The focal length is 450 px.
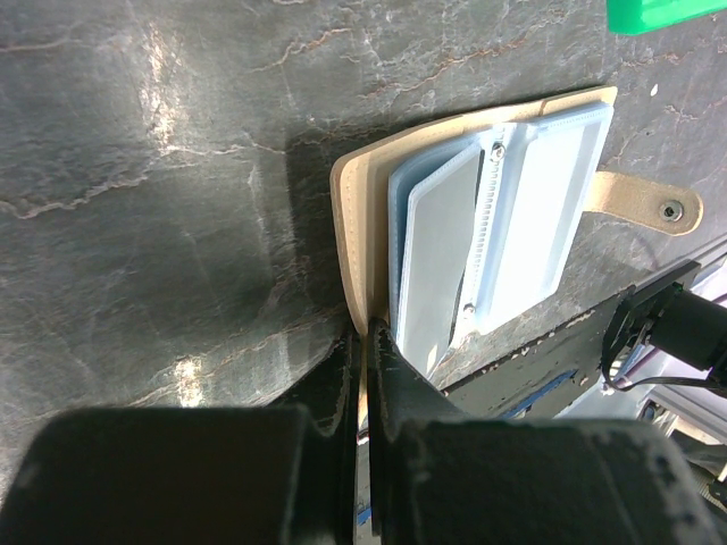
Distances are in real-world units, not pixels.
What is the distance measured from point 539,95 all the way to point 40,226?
6.37 inches

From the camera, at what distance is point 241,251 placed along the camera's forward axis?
0.12m

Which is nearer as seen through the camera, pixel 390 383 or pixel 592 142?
pixel 390 383

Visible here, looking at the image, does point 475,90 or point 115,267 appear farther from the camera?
point 475,90

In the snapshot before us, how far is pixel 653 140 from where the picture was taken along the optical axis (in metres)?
0.26

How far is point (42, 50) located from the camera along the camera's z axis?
73 mm

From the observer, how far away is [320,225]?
0.13m

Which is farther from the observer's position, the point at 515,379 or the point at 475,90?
the point at 515,379

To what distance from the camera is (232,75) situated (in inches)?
3.67

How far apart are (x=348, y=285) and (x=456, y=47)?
0.08 metres

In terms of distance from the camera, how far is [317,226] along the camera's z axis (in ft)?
0.42

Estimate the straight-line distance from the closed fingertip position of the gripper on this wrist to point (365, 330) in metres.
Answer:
0.01

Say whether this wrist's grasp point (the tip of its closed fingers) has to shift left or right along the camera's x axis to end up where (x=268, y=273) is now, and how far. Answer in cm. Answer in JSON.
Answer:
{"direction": "left", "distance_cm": 2.6}

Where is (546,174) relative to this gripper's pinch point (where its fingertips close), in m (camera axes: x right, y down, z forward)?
(0.072, -0.059, 0.025)

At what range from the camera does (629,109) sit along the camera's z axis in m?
0.22

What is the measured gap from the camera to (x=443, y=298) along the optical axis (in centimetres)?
15.7

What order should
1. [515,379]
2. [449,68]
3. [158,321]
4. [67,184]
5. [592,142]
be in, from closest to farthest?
[67,184]
[158,321]
[449,68]
[592,142]
[515,379]

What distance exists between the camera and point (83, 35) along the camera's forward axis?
7.5 cm

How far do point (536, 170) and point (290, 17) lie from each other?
109 mm

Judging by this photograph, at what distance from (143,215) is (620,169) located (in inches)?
9.80

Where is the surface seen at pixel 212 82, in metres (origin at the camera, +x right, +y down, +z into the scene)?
(-0.033, -0.040, 0.091)

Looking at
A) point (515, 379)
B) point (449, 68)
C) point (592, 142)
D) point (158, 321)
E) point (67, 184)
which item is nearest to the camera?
point (67, 184)

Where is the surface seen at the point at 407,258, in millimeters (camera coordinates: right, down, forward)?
(10, -4, 122)

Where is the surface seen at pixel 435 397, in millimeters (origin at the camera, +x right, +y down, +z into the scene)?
(12, 23, 84)

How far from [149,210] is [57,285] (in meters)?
0.02

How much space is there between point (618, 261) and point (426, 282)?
9.74 inches

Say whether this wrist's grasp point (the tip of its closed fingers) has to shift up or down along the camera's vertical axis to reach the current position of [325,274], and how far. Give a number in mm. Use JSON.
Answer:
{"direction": "up", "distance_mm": 20}
